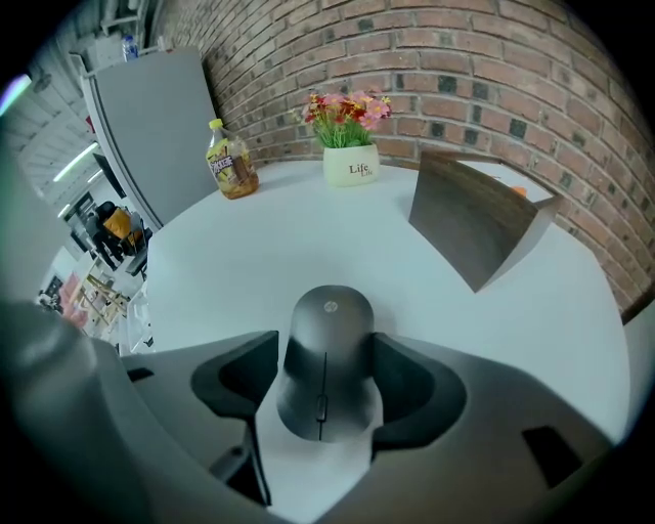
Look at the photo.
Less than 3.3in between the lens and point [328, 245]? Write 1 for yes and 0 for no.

0

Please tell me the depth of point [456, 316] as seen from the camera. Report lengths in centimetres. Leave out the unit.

10.9

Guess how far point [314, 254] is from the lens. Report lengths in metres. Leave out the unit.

0.184

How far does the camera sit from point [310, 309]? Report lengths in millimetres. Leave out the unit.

100

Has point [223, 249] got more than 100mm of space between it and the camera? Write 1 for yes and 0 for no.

1

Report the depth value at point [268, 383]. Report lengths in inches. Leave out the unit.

2.9

